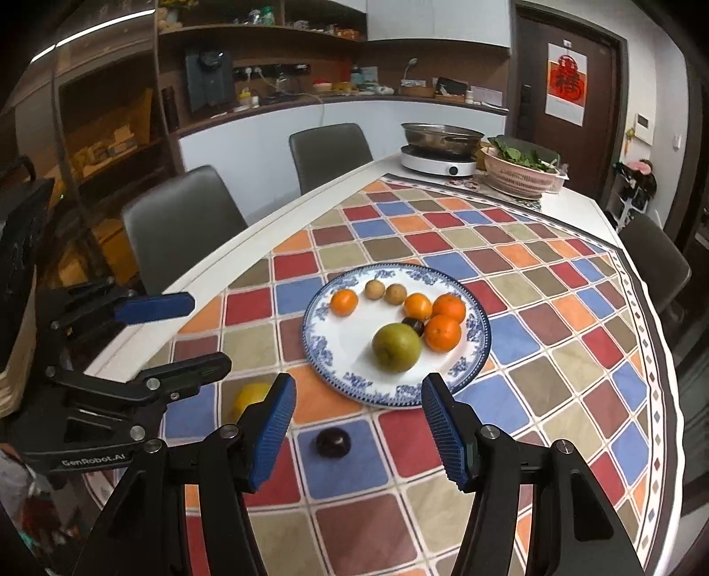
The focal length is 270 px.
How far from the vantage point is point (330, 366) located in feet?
0.895

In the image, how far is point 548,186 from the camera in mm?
577

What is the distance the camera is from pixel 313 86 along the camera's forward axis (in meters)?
1.340

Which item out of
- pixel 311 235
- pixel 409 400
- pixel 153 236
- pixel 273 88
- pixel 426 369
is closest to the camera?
pixel 409 400

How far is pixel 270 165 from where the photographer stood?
1.065 m

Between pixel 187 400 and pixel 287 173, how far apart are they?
1.197 meters

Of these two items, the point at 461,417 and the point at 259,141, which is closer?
the point at 461,417

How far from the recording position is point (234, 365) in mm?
288

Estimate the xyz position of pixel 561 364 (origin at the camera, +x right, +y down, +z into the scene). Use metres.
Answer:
(0.251, 0.073, 0.264)

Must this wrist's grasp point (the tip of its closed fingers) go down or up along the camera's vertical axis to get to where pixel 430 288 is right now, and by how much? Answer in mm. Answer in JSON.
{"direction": "up", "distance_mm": 60}

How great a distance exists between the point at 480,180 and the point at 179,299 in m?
0.875

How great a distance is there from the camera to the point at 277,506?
0.178m

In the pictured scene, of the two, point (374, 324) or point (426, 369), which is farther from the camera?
point (374, 324)

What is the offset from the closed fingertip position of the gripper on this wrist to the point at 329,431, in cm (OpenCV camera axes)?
(-2.6, 7.0, 8.3)

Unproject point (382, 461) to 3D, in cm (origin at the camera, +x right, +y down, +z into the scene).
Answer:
(2.1, 13.6, 21.1)

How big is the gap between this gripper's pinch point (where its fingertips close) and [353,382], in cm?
13.6

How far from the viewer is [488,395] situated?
0.248 m

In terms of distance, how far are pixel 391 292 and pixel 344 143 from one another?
0.838m

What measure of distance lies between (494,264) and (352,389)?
1.036 feet

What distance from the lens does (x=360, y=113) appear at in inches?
56.32

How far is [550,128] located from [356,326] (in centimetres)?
236.9

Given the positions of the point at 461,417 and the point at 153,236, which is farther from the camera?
the point at 153,236

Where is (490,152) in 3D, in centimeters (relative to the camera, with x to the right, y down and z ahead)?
(41.1, -47.7, 68.5)

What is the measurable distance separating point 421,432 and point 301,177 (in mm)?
843

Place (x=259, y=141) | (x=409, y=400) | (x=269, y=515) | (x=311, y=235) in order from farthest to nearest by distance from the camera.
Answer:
(x=259, y=141), (x=311, y=235), (x=409, y=400), (x=269, y=515)

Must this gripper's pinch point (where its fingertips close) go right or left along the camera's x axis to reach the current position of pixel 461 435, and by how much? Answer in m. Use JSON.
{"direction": "right", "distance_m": 0.031}

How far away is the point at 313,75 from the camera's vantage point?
1411 mm
